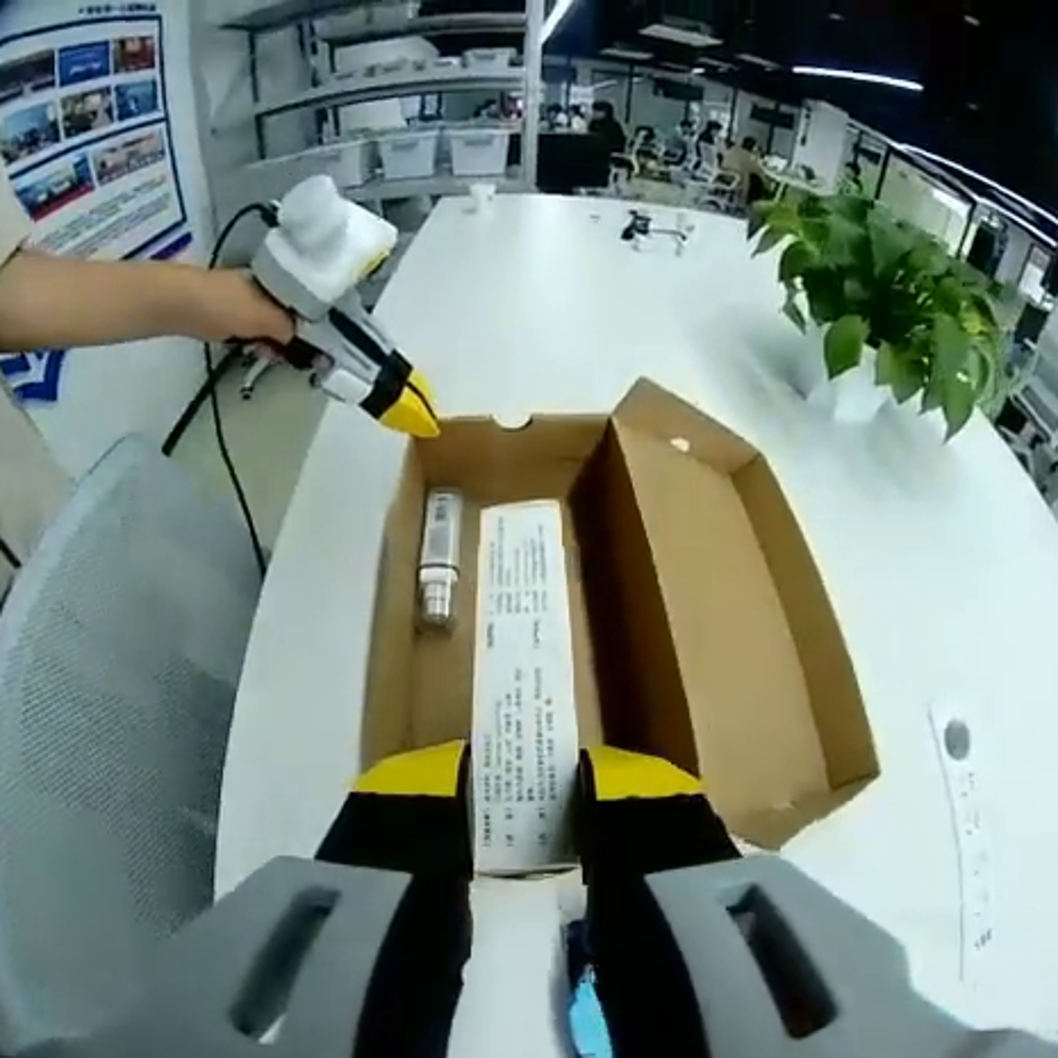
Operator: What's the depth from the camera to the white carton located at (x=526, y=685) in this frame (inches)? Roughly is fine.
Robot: Approx. 5 inches
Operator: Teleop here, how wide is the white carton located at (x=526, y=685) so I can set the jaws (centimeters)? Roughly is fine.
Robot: Approx. 3 centimeters
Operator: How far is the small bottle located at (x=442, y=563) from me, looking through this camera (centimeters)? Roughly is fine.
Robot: Approx. 34 centimeters
